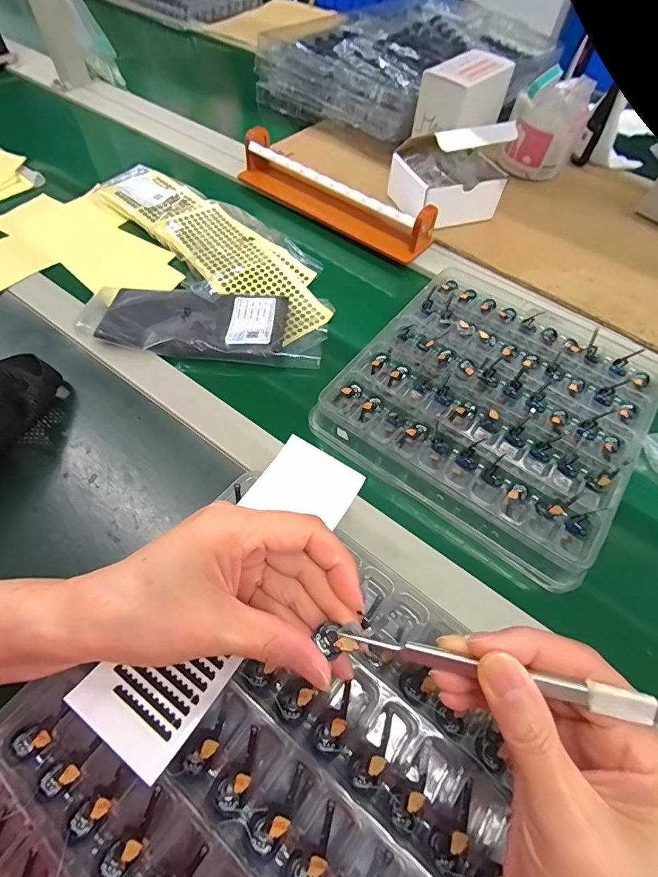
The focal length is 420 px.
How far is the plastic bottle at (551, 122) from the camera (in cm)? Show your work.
Edges: (558, 64), (511, 175)
Real size ≈ 17.6 cm
Size in pixels = √((558 − 511)² + (175 − 64)²) = 121 px
Distance from the camera = focal length × real size / size in pixels = 420 × 17.6 / 121 = 61.1 cm
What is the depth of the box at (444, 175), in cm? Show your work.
Edges: (388, 177), (507, 177)
Real size ≈ 15.4 cm
Size in pixels = 507 − 388 = 119 px
Distance from the camera = focal length × real size / size in pixels = 420 × 15.4 / 119 = 54.4 cm
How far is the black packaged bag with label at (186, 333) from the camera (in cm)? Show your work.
Edges: (79, 316), (325, 337)
Real size ≈ 26.6 cm
Size in pixels = √((325 − 79)² + (337 − 316)²) = 247 px
Distance from the camera = focal length × real size / size in pixels = 420 × 26.6 / 247 = 45.2 cm
